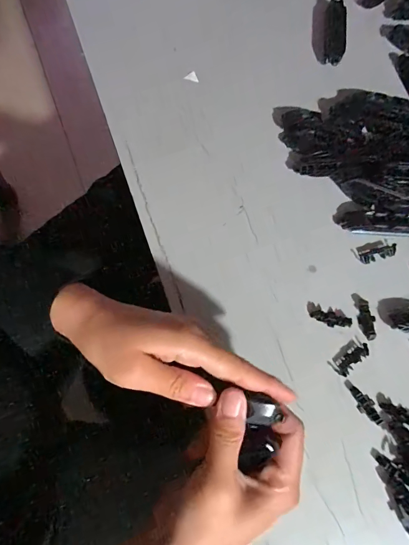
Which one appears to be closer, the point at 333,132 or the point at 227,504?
the point at 227,504

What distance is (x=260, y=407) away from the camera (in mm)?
224

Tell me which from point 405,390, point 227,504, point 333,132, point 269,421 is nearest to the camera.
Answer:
point 227,504

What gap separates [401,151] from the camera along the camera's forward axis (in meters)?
0.346

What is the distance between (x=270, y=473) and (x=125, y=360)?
0.111 m

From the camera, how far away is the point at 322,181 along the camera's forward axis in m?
0.351

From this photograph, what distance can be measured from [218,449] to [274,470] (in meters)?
0.038

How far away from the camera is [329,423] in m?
0.305

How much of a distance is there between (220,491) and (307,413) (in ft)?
0.435

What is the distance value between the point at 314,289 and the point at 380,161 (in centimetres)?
13.3

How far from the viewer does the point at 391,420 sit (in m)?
0.304

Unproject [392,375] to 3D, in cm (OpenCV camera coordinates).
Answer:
(16.2, 9.0, 31.4)

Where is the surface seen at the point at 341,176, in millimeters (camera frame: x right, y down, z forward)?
(129, -89, 346)

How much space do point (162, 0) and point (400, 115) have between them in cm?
29.1

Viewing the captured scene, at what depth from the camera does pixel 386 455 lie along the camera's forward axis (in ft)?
0.981

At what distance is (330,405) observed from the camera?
1.013 feet

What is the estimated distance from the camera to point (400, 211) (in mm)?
334

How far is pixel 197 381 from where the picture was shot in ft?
0.744

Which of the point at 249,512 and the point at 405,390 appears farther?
the point at 405,390

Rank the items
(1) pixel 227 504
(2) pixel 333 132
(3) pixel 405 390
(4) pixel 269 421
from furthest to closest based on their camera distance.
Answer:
1. (2) pixel 333 132
2. (3) pixel 405 390
3. (4) pixel 269 421
4. (1) pixel 227 504

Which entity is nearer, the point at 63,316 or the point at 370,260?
the point at 63,316

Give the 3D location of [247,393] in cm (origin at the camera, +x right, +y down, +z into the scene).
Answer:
(2.7, 7.6, 22.4)

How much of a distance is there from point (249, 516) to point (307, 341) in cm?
15.5
